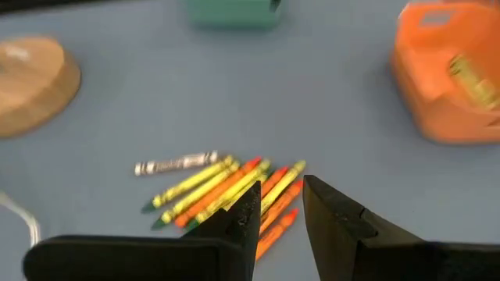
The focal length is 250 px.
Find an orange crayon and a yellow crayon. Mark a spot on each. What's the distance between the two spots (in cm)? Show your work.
Orange crayon: pixel (292, 192), depth: about 21.7 cm
Yellow crayon: pixel (248, 178), depth: about 22.7 cm
Difference across the image: about 3.9 cm
Depth difference = 22.7 - 21.7 = 1.0 cm
Straight-line distance = sqrt(difference across the image^2 + depth difference^2) = sqrt(3.9^2 + 1.0^2) = 4.0 cm
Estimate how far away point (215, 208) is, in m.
0.212
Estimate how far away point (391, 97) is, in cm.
27.9
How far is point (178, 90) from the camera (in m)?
0.299
